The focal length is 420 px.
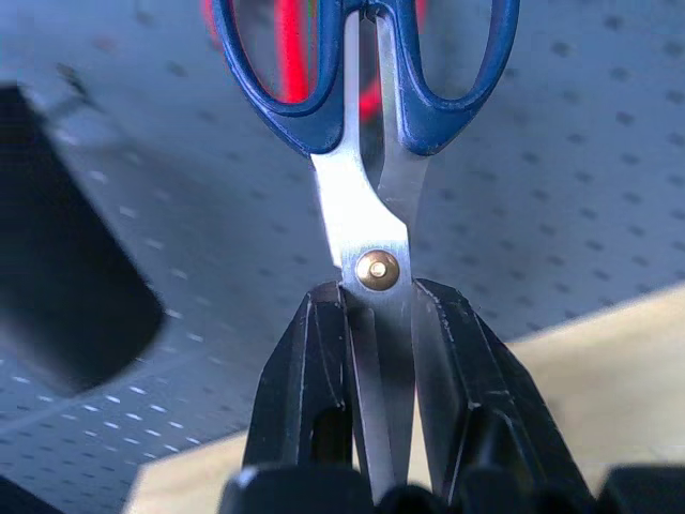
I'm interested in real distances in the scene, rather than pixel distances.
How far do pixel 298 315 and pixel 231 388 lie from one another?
269mm

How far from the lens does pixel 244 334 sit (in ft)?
0.975

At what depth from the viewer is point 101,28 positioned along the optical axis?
189mm

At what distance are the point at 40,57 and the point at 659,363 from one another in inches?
14.45

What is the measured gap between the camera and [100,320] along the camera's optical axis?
0.184 m

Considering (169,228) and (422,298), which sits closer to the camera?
(422,298)

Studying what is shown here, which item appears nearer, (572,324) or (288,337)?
(288,337)

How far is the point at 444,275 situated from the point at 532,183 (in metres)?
0.077

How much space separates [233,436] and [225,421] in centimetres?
2.0

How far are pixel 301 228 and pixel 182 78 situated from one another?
10.0cm

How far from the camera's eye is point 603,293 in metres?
0.286

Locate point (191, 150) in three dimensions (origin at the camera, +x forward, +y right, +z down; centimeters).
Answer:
(22.2, -7.9, -5.8)

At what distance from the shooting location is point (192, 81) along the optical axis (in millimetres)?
202

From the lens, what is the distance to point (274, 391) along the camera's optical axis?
0.068 metres

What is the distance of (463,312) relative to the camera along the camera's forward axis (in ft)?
0.273

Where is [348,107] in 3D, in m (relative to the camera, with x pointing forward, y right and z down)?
(0.093, 0.002, -0.034)

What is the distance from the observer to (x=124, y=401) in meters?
0.339

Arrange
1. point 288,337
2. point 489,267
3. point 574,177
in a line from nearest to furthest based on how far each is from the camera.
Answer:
point 288,337, point 574,177, point 489,267

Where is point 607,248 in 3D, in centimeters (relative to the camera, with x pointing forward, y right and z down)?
(26.6, 17.0, -0.7)

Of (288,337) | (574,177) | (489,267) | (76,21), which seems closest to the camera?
(288,337)

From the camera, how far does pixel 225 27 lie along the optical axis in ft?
0.309

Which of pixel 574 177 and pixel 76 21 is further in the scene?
pixel 574 177

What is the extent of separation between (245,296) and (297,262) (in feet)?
0.144
